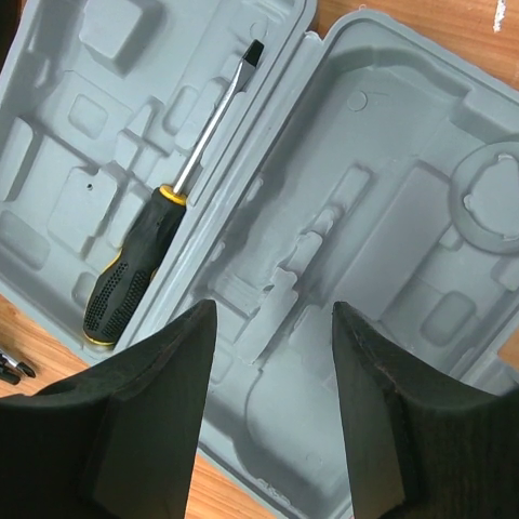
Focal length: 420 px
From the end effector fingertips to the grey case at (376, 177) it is 2.9 inches.
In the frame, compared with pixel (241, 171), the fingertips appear lower.
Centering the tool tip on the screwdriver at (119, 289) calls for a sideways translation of 2.8 inches left.
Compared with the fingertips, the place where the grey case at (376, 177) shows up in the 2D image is higher.
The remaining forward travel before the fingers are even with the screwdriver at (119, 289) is 1.2 inches.
